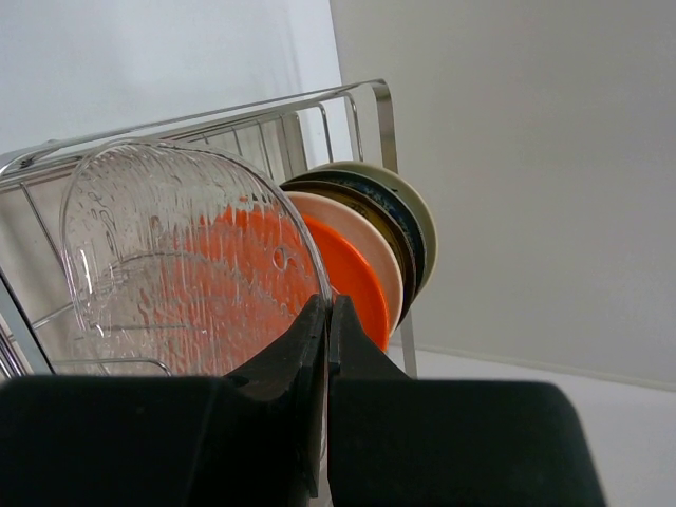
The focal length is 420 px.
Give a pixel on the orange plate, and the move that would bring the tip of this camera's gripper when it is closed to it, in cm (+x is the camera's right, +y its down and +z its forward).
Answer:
[354,281], offset (1.0, 0.0, 10.7)

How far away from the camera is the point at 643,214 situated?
481 millimetres

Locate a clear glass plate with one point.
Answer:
(179,264)

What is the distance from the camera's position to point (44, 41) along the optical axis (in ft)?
0.789

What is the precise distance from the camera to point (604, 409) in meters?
0.552

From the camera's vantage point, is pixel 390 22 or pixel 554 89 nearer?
pixel 554 89

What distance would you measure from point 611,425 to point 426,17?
56.2 cm

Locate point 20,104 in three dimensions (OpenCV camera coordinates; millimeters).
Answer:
(-184, -83, 231)

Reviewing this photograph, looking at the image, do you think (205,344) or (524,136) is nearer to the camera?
(205,344)

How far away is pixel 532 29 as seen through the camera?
17.61 inches

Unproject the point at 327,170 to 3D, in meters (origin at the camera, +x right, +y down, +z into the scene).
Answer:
(-0.015, -0.062, 0.323)

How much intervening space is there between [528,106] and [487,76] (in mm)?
60

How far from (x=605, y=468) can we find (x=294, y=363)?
55.8 cm

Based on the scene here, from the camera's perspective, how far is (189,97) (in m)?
0.335

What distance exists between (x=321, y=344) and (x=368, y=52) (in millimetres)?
516

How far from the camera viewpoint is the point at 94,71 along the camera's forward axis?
0.874 feet

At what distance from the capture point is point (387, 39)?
0.516 m

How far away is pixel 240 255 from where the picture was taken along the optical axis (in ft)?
0.550

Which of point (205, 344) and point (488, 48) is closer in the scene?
point (205, 344)
